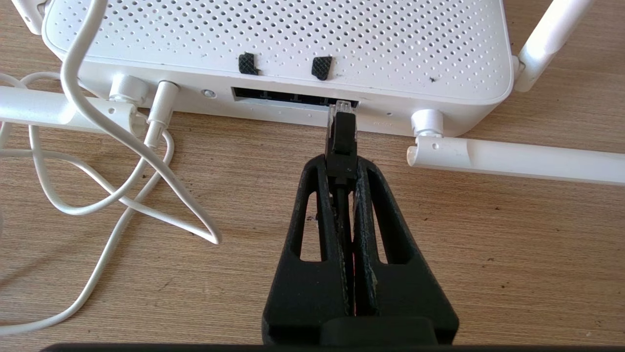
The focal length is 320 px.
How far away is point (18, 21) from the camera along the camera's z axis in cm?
17.8

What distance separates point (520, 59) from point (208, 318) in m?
0.19

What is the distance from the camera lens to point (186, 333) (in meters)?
0.13

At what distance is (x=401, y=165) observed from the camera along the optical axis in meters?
0.16

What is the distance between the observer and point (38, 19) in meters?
0.15

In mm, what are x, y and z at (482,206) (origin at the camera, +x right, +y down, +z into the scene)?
(82, 12, 152)

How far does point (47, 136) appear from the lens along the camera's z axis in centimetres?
15.7

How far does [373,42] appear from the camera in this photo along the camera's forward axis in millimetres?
138

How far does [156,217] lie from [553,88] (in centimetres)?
22.1

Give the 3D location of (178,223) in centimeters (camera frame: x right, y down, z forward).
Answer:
(-5.9, 1.9, 14.2)

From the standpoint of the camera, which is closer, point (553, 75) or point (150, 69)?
point (150, 69)

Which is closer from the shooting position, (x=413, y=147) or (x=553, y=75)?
(x=413, y=147)

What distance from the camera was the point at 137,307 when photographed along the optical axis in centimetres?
13.3

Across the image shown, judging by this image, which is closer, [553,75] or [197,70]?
[197,70]

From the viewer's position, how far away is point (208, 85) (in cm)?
13.9

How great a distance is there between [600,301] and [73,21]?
26.0 cm

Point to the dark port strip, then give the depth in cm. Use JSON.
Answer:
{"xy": [283, 96], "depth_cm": 14.6}

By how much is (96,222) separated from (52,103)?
0.178ft

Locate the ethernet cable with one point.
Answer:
[343,137]
